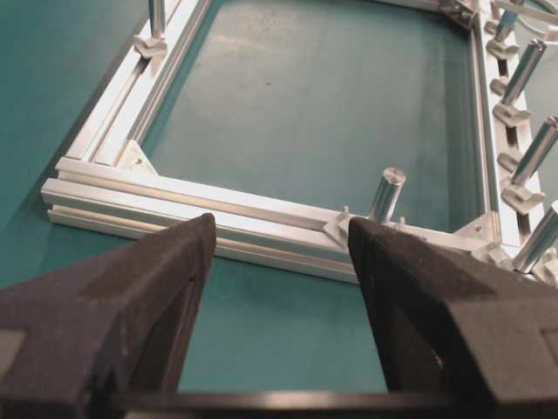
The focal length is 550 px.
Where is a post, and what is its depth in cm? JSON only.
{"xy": [388, 192], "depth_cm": 28.8}
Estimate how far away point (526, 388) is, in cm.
6.7
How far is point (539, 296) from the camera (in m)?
0.085
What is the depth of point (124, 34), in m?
0.476
